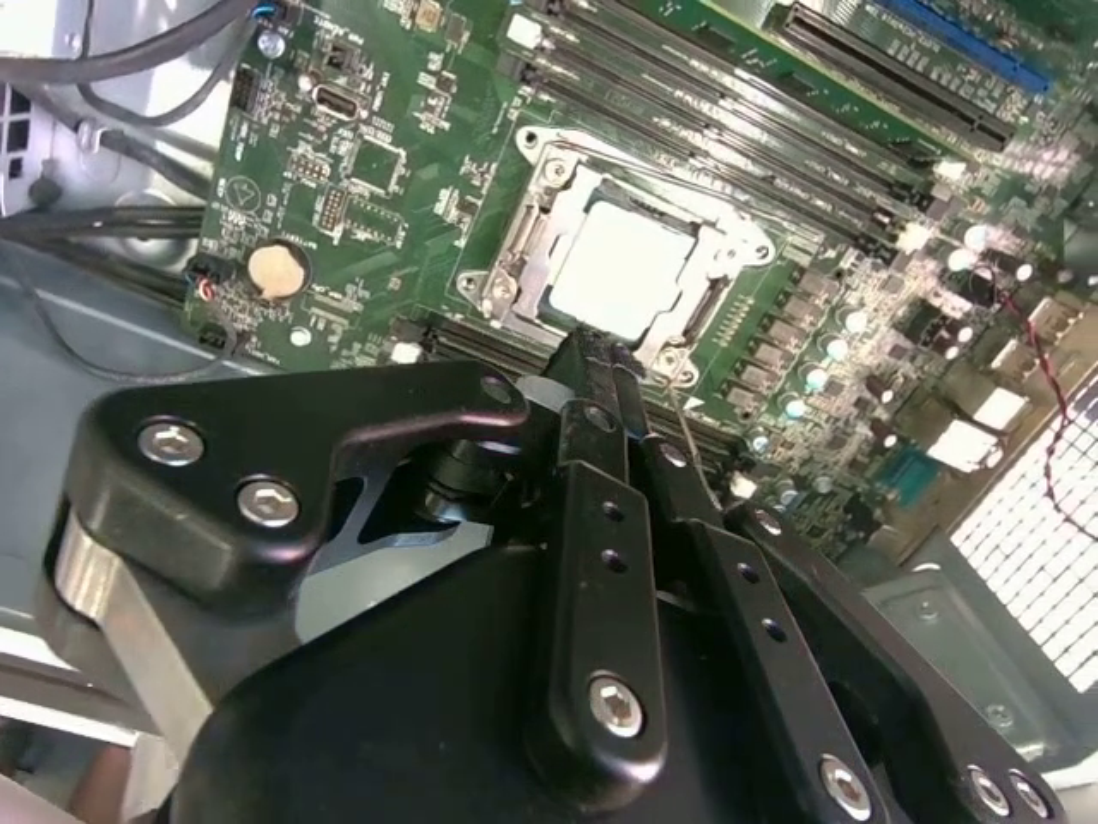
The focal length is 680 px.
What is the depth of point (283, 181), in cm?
23.7
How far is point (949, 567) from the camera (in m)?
0.26
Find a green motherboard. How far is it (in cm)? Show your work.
Location: (875, 162)
Opposite edges: (191, 272), (1083, 272)
Apparent span = 1083 - 191 = 892 px
Physical span ~ 32.2 cm
Depth = focal length * physical span / apparent span = 680 * 32.2 / 892 = 24.5 cm
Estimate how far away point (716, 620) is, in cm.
8.6
